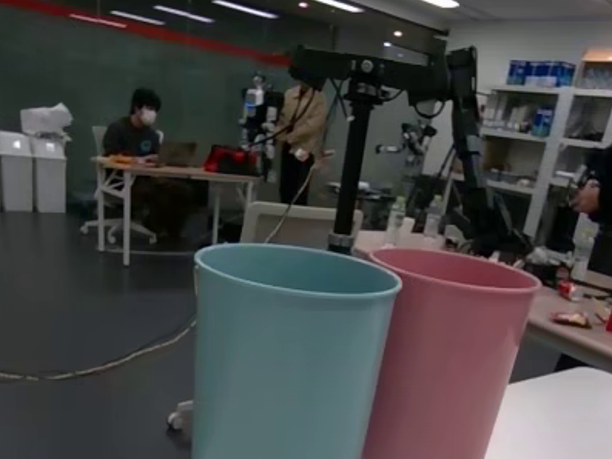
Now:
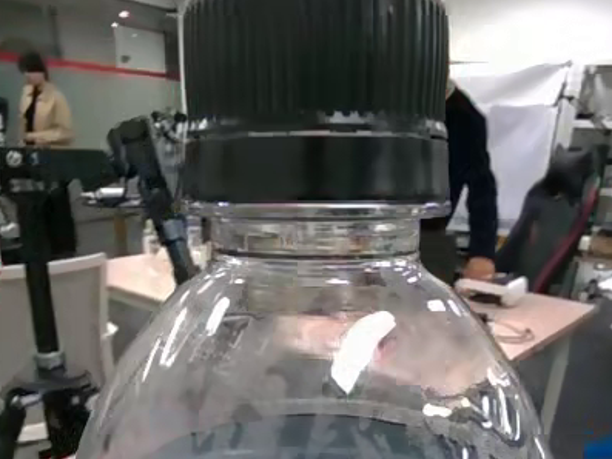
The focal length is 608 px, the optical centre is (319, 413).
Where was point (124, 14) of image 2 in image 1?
[398, 34]
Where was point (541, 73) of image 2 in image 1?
out of view
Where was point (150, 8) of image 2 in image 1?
[422, 29]
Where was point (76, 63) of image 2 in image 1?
hidden
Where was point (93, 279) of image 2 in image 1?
hidden
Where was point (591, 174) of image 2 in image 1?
out of view
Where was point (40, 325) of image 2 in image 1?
[342, 210]
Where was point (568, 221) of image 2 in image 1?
out of view
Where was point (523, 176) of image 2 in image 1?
out of view
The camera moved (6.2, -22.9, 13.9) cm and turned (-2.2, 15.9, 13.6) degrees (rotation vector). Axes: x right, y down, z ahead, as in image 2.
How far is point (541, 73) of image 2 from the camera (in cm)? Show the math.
Same point in image 1: out of view, so can't triangulate
Depth ≈ 516.6 cm
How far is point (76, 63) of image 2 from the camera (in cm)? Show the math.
Same point in image 1: hidden, so can't triangulate
Depth ≈ 632.7 cm
